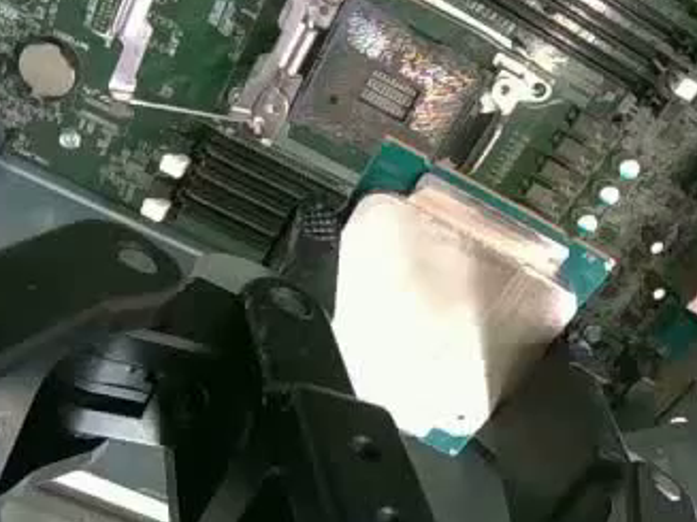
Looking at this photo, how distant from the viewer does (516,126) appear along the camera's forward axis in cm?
32.1

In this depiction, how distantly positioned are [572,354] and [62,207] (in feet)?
0.789

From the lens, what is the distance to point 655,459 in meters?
0.308

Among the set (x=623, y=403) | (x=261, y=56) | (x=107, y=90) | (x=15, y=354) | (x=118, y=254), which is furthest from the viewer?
(x=623, y=403)

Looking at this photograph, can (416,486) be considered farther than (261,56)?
No

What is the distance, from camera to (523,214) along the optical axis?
0.140 m

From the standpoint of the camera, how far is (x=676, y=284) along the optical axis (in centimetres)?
33.9

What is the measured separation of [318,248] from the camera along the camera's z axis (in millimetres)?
135

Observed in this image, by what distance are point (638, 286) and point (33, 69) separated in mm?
250

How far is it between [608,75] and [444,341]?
19.4cm

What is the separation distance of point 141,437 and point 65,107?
252 mm

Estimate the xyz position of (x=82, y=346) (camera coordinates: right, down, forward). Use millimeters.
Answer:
(-29, 9, 93)

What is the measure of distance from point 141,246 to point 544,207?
251mm

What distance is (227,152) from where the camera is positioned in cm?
33.1

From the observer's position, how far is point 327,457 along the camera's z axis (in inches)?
3.18

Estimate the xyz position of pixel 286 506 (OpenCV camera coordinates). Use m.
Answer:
(-0.006, 0.025, 0.084)

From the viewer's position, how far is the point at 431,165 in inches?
5.36

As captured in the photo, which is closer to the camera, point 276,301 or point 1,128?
point 276,301

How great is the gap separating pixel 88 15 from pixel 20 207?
7.3 centimetres

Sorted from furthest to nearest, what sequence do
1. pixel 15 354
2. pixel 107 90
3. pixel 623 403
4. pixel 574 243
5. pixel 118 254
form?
1. pixel 623 403
2. pixel 107 90
3. pixel 574 243
4. pixel 118 254
5. pixel 15 354

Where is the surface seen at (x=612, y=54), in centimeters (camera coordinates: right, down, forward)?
(9.4, -7.3, 30.6)

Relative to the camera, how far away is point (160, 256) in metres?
0.108

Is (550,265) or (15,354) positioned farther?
(550,265)
